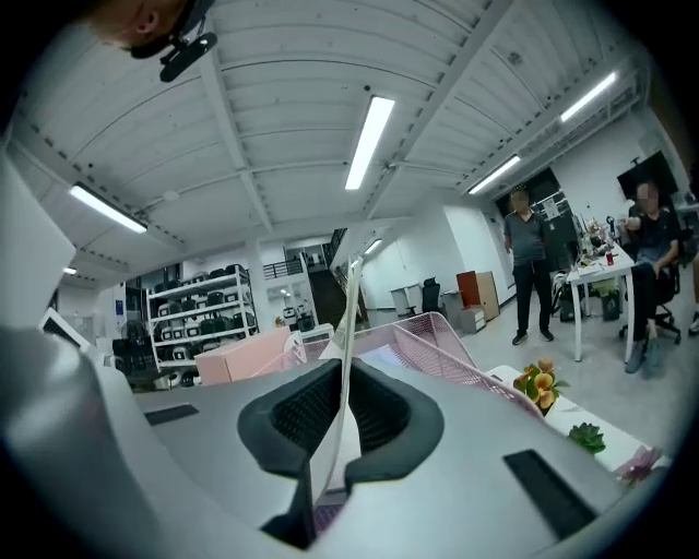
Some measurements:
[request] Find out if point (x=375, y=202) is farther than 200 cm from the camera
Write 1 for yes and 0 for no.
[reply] 1
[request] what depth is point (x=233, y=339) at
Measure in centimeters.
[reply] Its depth is about 234.6 cm.
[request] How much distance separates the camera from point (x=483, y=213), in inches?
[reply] 128.2 in or so.
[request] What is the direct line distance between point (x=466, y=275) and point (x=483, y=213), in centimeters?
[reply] Around 203.5 cm, point to point.
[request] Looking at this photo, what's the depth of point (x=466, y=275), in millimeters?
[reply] Approximately 2639 mm.
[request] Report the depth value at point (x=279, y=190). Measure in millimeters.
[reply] It's about 2210 mm away.
